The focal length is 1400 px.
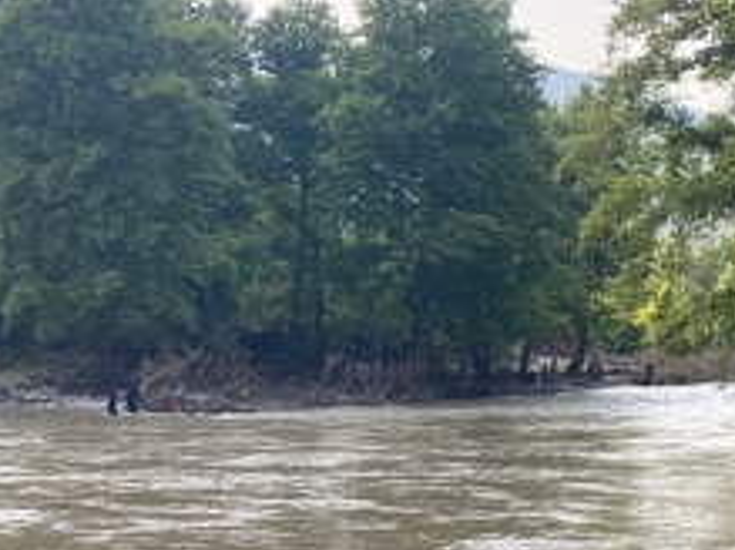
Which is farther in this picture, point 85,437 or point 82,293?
point 82,293

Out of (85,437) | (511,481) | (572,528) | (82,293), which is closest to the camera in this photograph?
(572,528)

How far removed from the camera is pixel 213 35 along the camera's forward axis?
5247 cm

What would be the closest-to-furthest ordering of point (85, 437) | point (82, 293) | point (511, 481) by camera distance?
point (511, 481) → point (85, 437) → point (82, 293)

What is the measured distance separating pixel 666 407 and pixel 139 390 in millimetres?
16108

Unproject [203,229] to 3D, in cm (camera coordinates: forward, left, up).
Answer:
(5115, 604, 164)

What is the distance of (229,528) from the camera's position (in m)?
17.0

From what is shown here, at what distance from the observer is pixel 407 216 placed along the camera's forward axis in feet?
166

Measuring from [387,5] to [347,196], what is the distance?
726 cm

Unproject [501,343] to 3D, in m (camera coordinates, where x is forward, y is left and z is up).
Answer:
(53.59, -5.03, -2.64)

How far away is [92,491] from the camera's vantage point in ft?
68.5

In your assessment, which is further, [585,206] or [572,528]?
[585,206]

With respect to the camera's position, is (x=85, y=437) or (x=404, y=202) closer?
(x=85, y=437)

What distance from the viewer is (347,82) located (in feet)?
175

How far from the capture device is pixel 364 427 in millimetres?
34982

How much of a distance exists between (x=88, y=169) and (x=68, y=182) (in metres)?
0.93

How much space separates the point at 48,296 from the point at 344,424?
52.5 ft

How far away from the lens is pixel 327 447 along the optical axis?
94.6 ft

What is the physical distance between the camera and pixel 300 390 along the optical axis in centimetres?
4924

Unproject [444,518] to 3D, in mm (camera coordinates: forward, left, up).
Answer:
(18217, -997, -3175)

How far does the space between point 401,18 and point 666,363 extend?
18.2 m

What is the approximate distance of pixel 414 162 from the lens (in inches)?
2029

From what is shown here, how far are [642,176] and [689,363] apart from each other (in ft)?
108
